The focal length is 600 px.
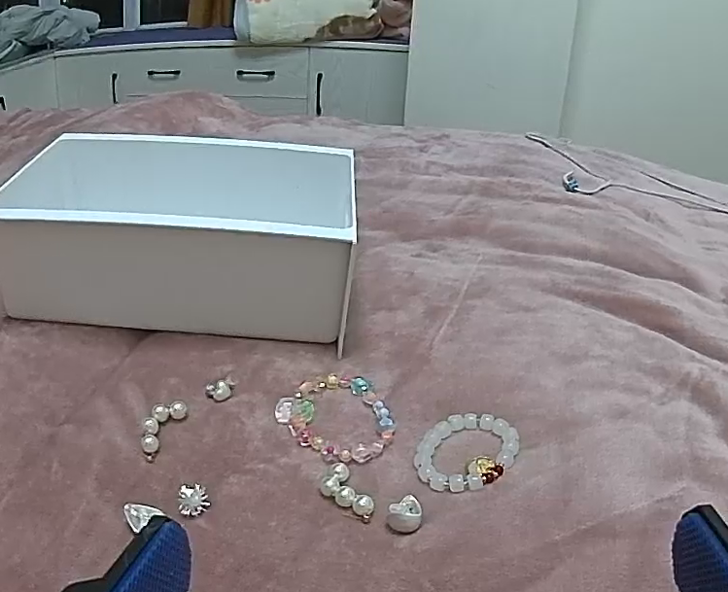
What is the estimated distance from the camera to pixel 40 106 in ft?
6.36

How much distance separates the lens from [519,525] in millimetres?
294

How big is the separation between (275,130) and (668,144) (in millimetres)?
1002

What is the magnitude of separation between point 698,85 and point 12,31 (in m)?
2.25

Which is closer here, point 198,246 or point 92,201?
point 198,246

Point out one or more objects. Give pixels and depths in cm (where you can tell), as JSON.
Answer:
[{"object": "white bead bracelet", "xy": [468, 456]}, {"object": "pearl strand", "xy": [151, 425]}, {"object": "colourful bead bracelet", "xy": [337, 422]}, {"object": "empty white box", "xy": [172, 271], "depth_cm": 40.9}]

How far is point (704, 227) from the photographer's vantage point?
2.091 feet

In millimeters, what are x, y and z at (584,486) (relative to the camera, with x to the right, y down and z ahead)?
(125, 108, 312)

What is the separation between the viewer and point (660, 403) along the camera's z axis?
0.37m

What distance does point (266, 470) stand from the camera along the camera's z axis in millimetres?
336

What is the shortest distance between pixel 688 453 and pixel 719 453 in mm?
22

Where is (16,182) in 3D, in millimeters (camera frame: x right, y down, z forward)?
(-287, -97, 426)

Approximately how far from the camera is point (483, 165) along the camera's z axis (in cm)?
74.4

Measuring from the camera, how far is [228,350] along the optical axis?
0.43 meters

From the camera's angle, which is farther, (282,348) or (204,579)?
(282,348)

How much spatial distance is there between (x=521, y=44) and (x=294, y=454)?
123.1cm

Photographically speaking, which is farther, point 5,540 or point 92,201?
point 92,201

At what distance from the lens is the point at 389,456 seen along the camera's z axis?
346 millimetres
